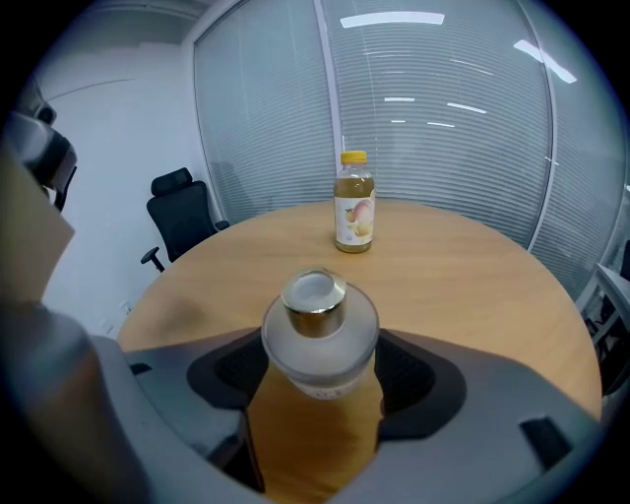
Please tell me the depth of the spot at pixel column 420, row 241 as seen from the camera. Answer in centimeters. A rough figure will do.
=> 28 cm
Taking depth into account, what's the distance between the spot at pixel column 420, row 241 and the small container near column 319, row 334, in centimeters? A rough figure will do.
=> 32 cm
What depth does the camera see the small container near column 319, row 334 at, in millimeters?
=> 62 mm
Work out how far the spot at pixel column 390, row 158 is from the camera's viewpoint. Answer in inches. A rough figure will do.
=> 21 in
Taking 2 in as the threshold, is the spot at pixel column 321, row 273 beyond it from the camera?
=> yep
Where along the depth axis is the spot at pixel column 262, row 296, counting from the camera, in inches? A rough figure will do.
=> 8 in
